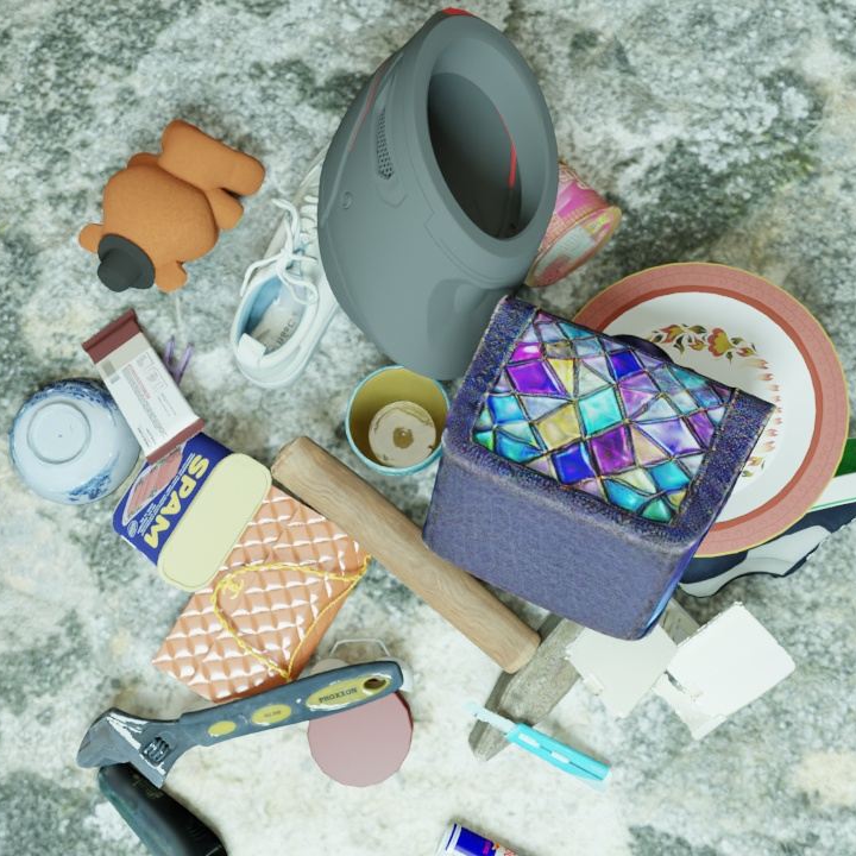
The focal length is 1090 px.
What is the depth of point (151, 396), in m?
0.913
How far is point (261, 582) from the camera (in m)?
0.865
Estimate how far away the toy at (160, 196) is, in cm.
92.7
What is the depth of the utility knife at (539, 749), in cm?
86.1
